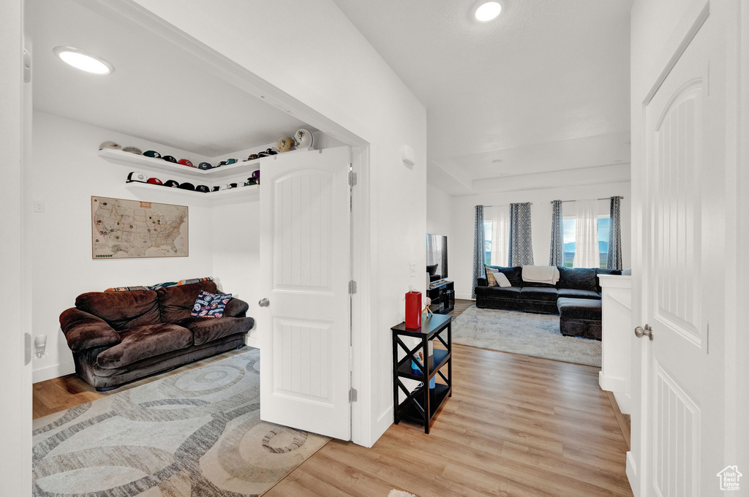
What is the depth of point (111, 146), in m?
3.48
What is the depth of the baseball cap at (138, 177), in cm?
365.4
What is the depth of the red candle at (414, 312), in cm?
235.9
